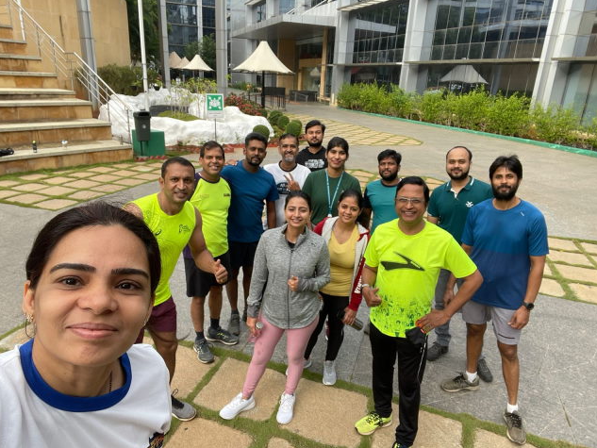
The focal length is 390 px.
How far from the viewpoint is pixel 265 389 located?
2.75 m

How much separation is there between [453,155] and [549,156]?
1162 centimetres

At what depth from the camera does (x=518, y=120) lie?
48.4 feet

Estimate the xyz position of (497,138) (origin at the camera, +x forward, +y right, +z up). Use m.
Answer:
(15.33, 7.88, 3.40)

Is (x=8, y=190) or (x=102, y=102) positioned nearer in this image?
(x=8, y=190)

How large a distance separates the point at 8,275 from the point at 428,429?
425 cm

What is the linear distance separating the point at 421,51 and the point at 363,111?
15.1ft

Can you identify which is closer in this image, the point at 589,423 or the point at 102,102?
the point at 589,423

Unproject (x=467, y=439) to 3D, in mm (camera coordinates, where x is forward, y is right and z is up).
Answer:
(2404, 1047, -1338)

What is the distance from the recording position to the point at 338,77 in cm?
2840

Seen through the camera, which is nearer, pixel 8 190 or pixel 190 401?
pixel 190 401

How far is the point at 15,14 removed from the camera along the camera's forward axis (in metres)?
11.3

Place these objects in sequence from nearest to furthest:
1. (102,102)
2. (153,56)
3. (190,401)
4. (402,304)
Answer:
(402,304)
(190,401)
(102,102)
(153,56)

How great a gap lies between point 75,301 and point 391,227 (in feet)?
5.89

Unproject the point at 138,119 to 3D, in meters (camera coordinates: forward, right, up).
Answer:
(9.25, -3.81, 2.49)

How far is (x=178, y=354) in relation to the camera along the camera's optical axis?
10.1ft

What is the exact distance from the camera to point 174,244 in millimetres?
2343

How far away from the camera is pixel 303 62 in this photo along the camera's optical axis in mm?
34729

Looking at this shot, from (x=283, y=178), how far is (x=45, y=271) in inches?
111

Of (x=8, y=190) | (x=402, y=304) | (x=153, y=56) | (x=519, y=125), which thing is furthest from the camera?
(x=153, y=56)

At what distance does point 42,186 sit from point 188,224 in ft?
20.5

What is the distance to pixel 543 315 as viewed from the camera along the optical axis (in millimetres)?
3810

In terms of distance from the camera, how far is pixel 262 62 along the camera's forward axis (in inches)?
662
